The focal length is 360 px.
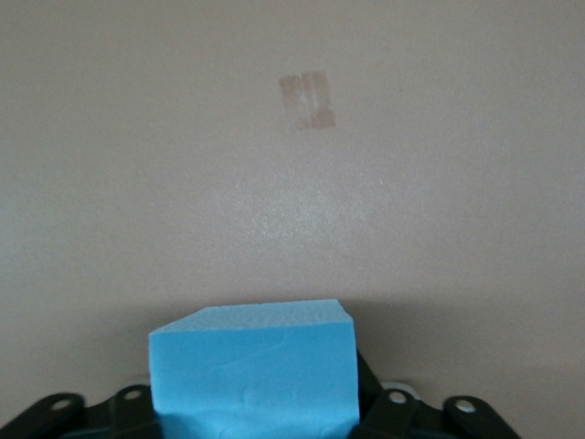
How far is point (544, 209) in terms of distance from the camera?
0.15 meters

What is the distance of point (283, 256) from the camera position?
14.9cm

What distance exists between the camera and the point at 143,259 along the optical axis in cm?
14.9

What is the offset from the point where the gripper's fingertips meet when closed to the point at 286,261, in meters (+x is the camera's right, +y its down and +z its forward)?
(0.007, -0.047, -0.016)

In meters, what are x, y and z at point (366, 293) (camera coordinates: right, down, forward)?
(0.030, 0.029, 0.147)

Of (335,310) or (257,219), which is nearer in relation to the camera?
(335,310)

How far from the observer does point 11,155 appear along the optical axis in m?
0.15

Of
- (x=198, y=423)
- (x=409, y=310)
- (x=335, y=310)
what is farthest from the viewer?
(x=409, y=310)

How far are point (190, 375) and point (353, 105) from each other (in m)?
0.12

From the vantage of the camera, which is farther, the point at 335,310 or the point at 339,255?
the point at 339,255

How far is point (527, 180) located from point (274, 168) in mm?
108

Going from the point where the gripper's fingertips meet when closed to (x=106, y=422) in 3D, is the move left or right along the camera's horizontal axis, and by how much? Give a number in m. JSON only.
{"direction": "left", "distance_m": 0.047}

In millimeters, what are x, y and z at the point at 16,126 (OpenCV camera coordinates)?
(-123, -43, 155)

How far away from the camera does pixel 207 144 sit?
0.503 feet

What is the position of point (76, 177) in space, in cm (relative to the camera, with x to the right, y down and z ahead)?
(-9.5, -2.0, 15.3)

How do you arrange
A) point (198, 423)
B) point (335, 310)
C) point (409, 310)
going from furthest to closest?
point (409, 310)
point (335, 310)
point (198, 423)

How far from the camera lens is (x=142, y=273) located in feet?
0.49

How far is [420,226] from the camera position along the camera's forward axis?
0.488ft

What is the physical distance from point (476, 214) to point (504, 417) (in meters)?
0.08

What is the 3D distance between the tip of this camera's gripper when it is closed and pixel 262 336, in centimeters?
6.7

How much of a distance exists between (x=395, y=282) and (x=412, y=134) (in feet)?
0.21

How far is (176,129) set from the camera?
0.15m

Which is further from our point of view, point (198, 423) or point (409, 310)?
point (409, 310)

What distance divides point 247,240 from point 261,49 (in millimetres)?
85

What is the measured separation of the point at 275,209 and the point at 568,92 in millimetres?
137

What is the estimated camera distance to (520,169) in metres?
0.15
